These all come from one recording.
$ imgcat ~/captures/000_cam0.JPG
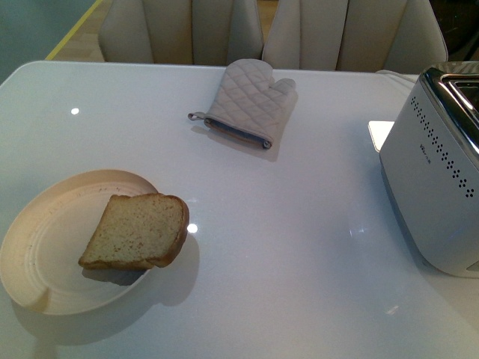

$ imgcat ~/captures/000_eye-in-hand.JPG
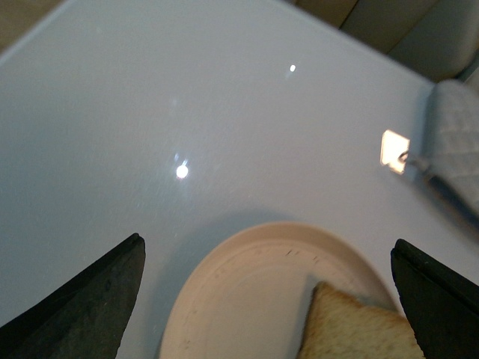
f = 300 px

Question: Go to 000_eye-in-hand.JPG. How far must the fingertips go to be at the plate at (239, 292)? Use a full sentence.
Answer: The distance separating the plate at (239, 292) from the fingertips is 17.7 centimetres.

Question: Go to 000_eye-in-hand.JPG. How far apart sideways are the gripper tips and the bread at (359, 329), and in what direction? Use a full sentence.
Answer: The side-to-side move that centers the gripper on the bread at (359, 329) is 9.3 centimetres right.

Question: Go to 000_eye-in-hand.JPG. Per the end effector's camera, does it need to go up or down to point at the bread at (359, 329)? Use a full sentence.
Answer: In the wrist camera image, pointing straight at the bread at (359, 329) requires the gripper to move down.

